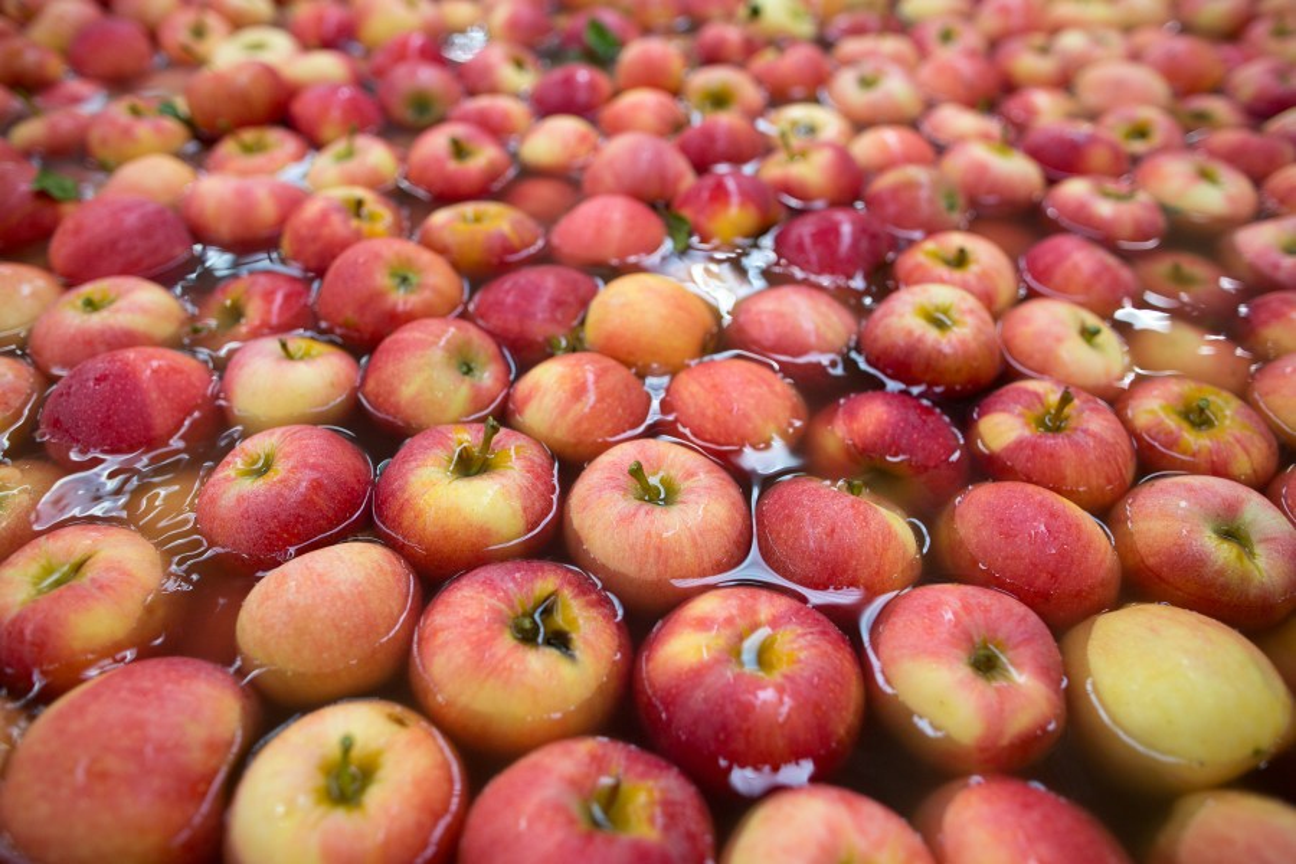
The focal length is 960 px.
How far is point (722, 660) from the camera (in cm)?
30.7
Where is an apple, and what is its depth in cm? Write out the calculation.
Position in the image: (520, 655)
Endpoints: (411, 673), (630, 641)
Apparent span = √((630 - 411)² + (673 - 641)²) = 221 px
Real span ≈ 7.2 cm
Depth = focal length · real span / apparent span = 960 · 7.2 / 221 = 31.3 cm
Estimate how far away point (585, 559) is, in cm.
35.5
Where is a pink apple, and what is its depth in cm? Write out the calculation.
Position in the image: (750, 690)
Endpoints: (635, 661), (863, 719)
Apparent span = √((863 - 635)² + (719 - 661)²) = 235 px
Real span ≈ 7.5 cm
Depth = focal length · real span / apparent span = 960 · 7.5 / 235 = 30.6 cm
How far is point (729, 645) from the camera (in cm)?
31.3
